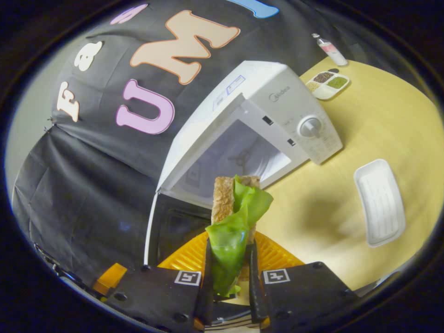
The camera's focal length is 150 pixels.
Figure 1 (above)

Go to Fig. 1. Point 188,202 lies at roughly 17 in from the camera.
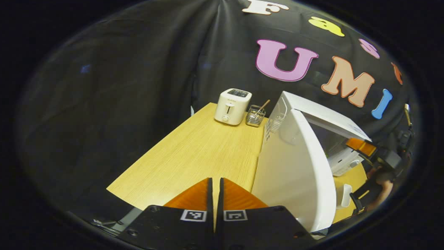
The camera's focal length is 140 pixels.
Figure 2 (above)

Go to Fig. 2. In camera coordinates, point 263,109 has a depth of 29 in.
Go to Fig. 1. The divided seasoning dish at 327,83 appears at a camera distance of 12 in.
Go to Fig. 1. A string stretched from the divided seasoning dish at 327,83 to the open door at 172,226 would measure 27 in.
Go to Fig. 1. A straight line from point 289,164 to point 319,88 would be 13 in long.
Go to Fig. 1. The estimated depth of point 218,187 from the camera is 5 in.
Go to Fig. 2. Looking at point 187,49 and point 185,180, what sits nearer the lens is point 185,180.
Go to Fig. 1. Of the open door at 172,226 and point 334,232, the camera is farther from the open door at 172,226.
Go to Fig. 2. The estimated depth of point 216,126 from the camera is 23 in.
